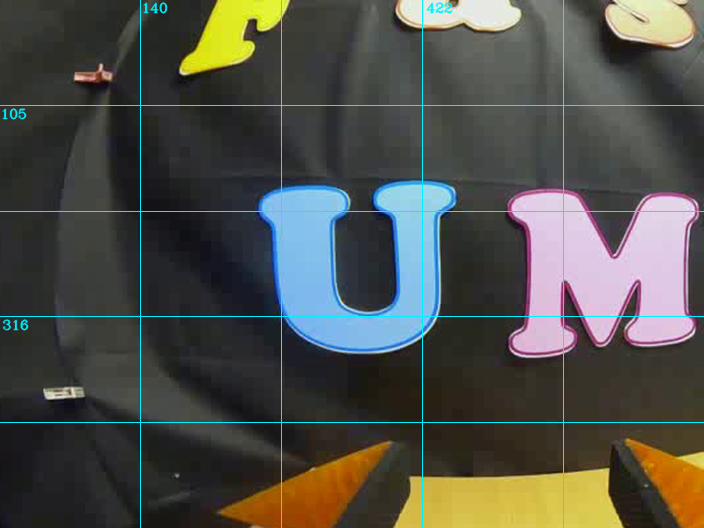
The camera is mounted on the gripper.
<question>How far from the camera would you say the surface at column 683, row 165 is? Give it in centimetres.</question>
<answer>55.0</answer>
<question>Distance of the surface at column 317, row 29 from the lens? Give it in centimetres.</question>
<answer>73.7</answer>
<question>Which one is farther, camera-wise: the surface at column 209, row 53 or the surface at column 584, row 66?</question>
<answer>surface at column 209, row 53</answer>
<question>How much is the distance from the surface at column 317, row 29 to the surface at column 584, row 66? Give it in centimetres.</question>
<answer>53.0</answer>
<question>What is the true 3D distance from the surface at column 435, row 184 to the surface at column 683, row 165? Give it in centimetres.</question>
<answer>45.5</answer>
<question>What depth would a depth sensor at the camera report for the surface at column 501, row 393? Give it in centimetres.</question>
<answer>67.5</answer>
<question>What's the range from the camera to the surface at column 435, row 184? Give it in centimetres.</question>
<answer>66.6</answer>
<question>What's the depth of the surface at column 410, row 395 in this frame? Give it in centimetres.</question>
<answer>72.5</answer>
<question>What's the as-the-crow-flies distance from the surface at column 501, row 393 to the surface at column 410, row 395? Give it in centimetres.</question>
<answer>16.4</answer>
